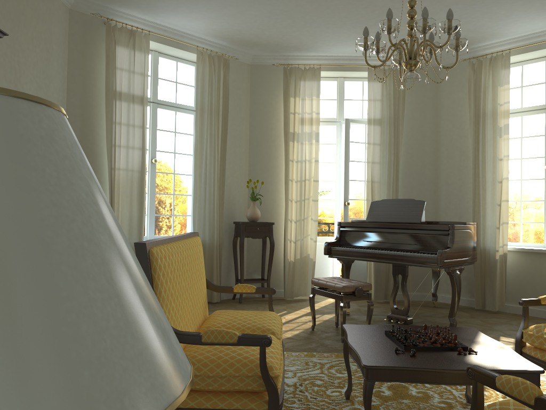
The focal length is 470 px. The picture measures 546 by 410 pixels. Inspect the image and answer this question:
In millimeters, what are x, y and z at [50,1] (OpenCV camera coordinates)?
(-2301, -2103, 4888)

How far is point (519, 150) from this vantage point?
651 centimetres

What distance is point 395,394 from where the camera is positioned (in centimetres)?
325

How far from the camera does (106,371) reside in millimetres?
219

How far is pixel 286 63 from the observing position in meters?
7.12

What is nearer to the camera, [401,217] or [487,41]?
[401,217]

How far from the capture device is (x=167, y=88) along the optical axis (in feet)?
21.4

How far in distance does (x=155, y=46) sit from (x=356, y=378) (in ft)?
15.8

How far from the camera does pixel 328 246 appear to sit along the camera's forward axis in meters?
5.69

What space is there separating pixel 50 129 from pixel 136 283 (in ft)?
0.32

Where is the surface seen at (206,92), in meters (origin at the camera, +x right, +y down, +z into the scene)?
(-0.89, -1.52, 6.37)

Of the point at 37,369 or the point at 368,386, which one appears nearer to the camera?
the point at 37,369

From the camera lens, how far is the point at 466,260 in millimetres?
4988

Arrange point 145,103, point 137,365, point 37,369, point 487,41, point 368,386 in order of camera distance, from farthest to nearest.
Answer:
point 487,41 → point 145,103 → point 368,386 → point 137,365 → point 37,369

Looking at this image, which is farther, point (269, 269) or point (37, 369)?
point (269, 269)

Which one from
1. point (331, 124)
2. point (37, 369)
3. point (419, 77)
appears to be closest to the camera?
point (37, 369)

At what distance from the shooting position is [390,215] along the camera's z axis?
5443 millimetres

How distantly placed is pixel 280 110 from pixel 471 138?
2736mm

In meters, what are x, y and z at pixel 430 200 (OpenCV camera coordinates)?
(2.34, -0.07, 7.04)

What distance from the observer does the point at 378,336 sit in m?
2.89

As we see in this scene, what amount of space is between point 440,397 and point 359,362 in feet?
3.43

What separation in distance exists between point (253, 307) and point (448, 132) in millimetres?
3769

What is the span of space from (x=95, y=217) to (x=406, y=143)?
7.18 meters
